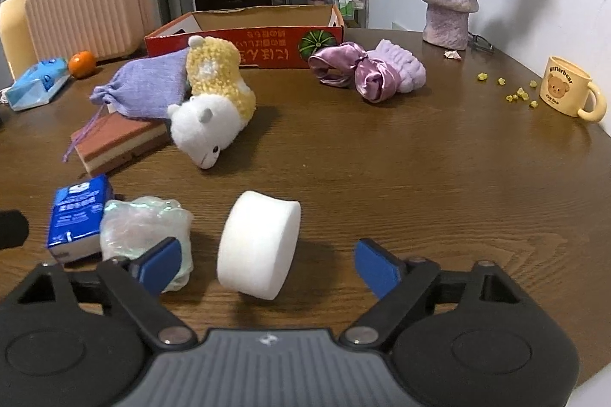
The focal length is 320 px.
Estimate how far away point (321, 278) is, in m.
0.198
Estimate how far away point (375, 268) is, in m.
0.112
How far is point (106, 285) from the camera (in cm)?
7.4
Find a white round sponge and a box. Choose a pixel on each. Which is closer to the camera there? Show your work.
White round sponge: at (258, 241), depth ≈ 15.8 cm
Box: at (270, 37), depth ≈ 46.1 cm
Depths: 15.8 < 46.1
Answer: white round sponge
